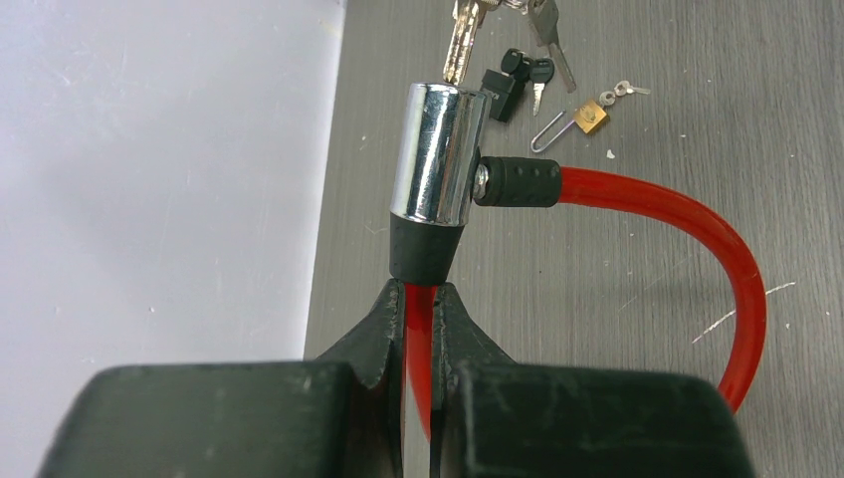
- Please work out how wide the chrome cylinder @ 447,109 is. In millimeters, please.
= 22
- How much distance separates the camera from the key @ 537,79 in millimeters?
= 483
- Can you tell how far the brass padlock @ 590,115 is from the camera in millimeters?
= 424
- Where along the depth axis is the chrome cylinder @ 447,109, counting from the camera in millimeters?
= 118
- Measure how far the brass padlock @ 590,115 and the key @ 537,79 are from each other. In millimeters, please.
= 90
